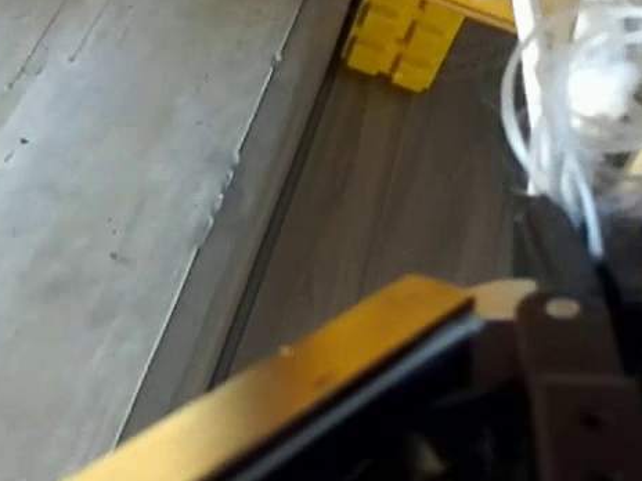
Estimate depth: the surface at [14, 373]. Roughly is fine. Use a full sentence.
By my estimate, the surface at [14, 373] is 58 cm from the camera.
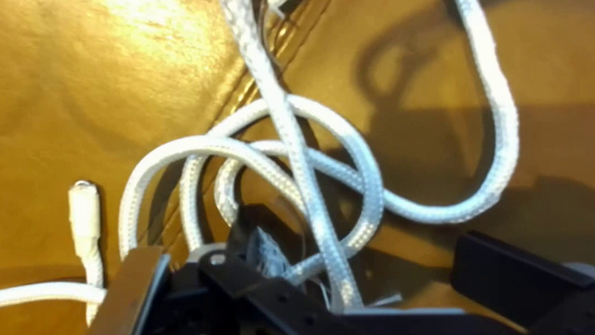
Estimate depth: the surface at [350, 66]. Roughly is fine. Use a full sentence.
By my estimate, the surface at [350, 66] is 15 cm from the camera.
